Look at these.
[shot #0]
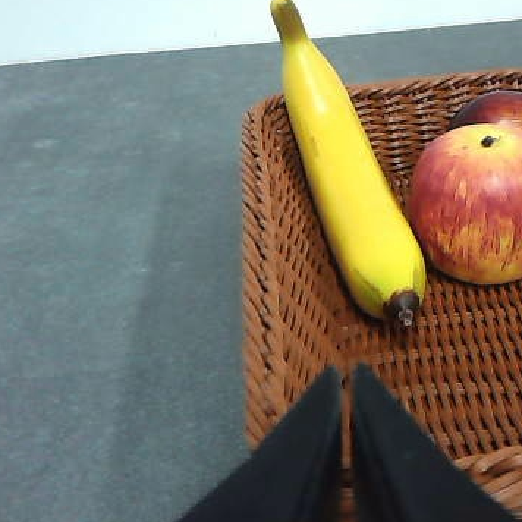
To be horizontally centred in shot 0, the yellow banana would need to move left.
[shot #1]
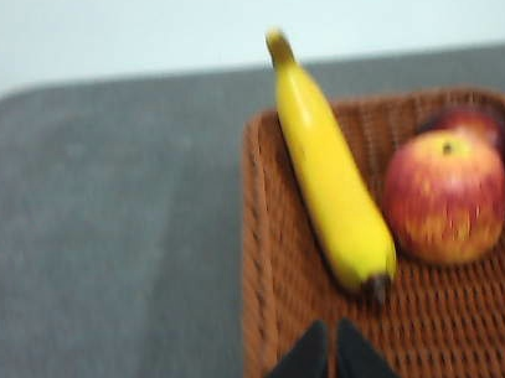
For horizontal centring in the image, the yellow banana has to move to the left.
